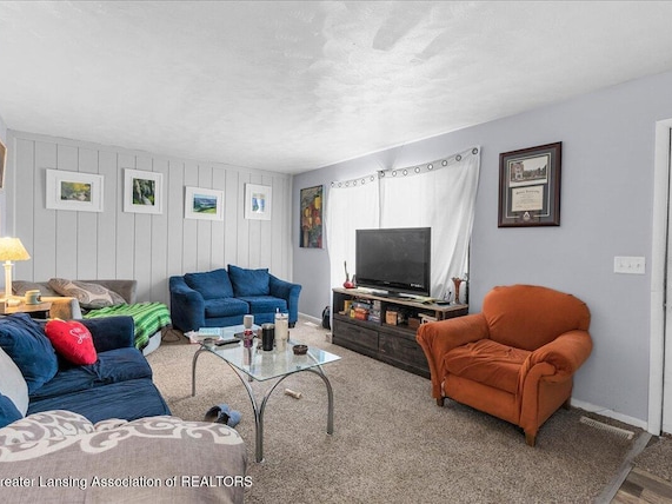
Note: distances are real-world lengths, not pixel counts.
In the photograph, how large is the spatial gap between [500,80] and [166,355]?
4013mm

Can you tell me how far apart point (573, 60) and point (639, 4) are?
55cm

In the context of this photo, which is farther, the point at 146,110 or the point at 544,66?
the point at 146,110

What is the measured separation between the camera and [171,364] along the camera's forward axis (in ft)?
12.1

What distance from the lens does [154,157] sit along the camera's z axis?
5.00m

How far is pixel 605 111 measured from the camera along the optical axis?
281 cm

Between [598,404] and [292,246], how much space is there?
463cm

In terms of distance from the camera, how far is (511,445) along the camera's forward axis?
2346 millimetres

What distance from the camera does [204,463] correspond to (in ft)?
2.34

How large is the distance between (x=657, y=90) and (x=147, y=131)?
444cm

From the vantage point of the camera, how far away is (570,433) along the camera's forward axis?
253 centimetres

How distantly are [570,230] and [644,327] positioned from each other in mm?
835

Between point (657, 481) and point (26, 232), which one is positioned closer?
point (657, 481)

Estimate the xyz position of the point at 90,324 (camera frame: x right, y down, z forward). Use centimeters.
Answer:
(-181, 53, 269)

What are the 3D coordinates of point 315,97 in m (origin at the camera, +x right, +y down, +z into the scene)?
(-0.16, -1.24, 2.99)

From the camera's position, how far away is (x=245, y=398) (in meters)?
2.90

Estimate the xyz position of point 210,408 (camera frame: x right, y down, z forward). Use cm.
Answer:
(-92, 114, 271)

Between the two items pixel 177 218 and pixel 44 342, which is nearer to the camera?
pixel 44 342

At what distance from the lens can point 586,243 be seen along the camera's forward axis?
9.54 feet

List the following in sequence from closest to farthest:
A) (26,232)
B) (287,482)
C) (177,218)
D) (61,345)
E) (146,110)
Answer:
(287,482)
(61,345)
(146,110)
(26,232)
(177,218)

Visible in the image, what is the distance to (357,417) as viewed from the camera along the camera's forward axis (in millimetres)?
2670

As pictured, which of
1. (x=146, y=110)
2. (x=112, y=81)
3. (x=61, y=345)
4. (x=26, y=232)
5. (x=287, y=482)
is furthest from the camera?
(x=26, y=232)

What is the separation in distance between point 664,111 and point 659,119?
0.18ft
